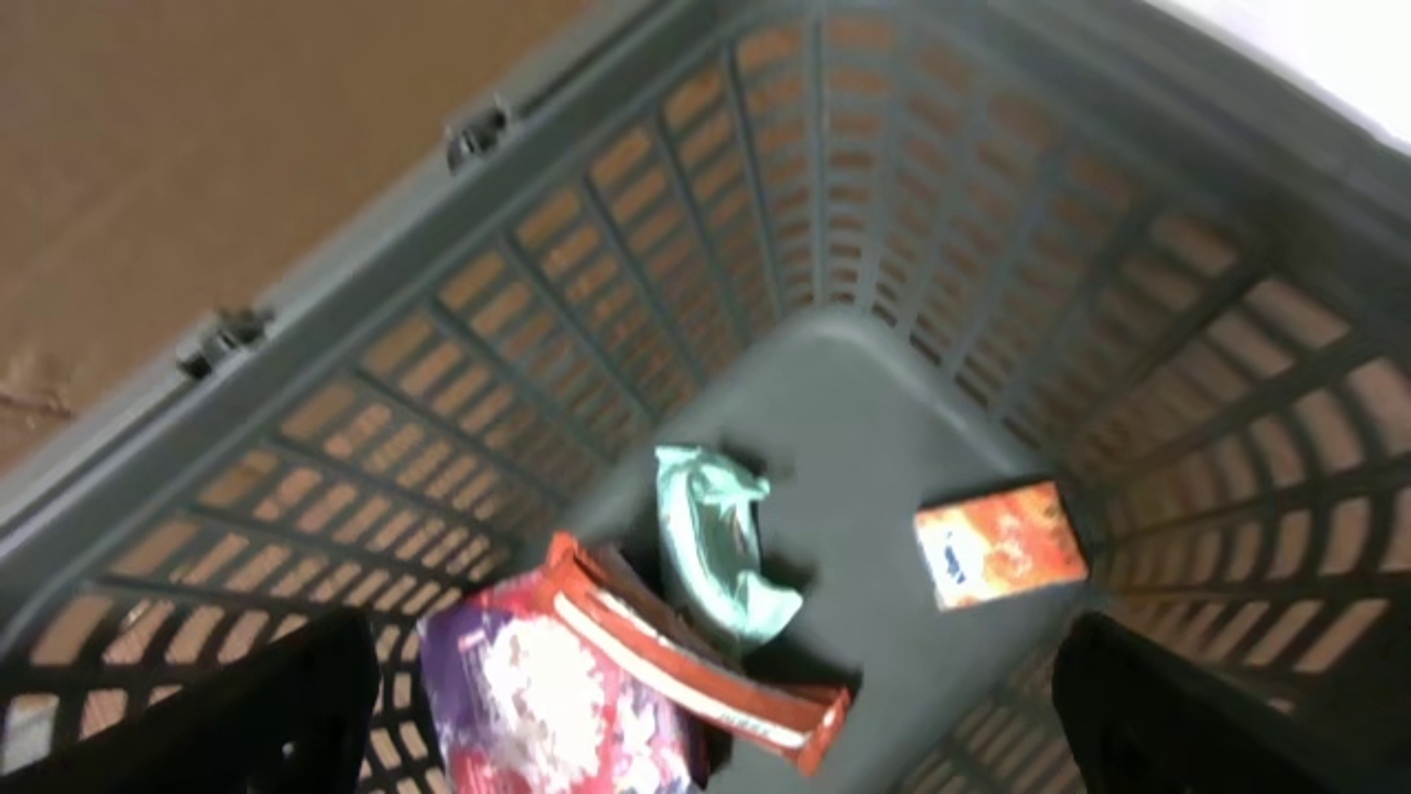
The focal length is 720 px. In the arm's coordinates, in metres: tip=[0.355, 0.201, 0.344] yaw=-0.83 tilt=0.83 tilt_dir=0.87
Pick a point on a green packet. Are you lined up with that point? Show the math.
Green packet: at (741, 607)
Going straight down, the gripper lands at: (789, 665)
Gap right in the picture ~ -0.024 m
Gap up in the picture ~ 0.030 m
Picture right, in the arm's axes = (cos(yaw), sin(yaw)) = (cos(-0.83), sin(-0.83)) = (0.675, -0.738)
Picture up, in the arm's axes = (-sin(yaw), cos(yaw)) = (0.738, 0.675)
Move = gap right * picture right + gap up * picture up = -0.024 * (0.675, -0.738) + 0.030 * (0.738, 0.675) = (0.006, 0.038) m
New position = tip + move = (0.355, 0.201) + (0.006, 0.038) = (0.361, 0.239) m
Distance to move = sqrt(0.006**2 + 0.038**2) = 0.038 m
Lined up (within 0.02 m)? 0.038 >= 0.02, so no
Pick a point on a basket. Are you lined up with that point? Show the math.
Basket: at (933, 250)
Going straight down, the gripper lands at: (789, 665)
Gap right in the picture ~ 0.077 m
Gap up in the picture ~ 0.184 m
Picture right, in the arm's axes = (cos(yaw), sin(yaw)) = (cos(-0.83), sin(-0.83)) = (0.675, -0.738)
Picture up, in the arm's axes = (-sin(yaw), cos(yaw)) = (0.738, 0.675)
Move = gap right * picture right + gap up * picture up = 0.077 * (0.675, -0.738) + 0.184 * (0.738, 0.675) = (0.188, 0.067) m
New position = tip + move = (0.355, 0.201) + (0.188, 0.067) = (0.543, 0.268) m
Distance to move = sqrt(0.188**2 + 0.067**2) = 0.200 m
Lined up (within 0.02 m)? 0.200 >= 0.02, so no
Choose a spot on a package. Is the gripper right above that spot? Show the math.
Package: at (997, 539)
Going straight down, the gripper lands at: (789, 665)
Gap right in the picture ~ 0.112 m
Gap up in the picture ~ 0.063 m
Picture right, in the arm's axes = (cos(yaw), sin(yaw)) = (cos(-0.83), sin(-0.83)) = (0.675, -0.738)
Picture up, in the arm's axes = (-sin(yaw), cos(yaw)) = (0.738, 0.675)
Move = gap right * picture right + gap up * picture up = 0.112 * (0.675, -0.738) + 0.063 * (0.738, 0.675) = (0.122, -0.040) m
New position = tip + move = (0.355, 0.201) + (0.122, -0.040) = (0.477, 0.161) m
Distance to move = sqrt(0.122**2 + (-0.040)**2) = 0.128 m
Lined up (within 0.02 m)? 0.128 >= 0.02, so no
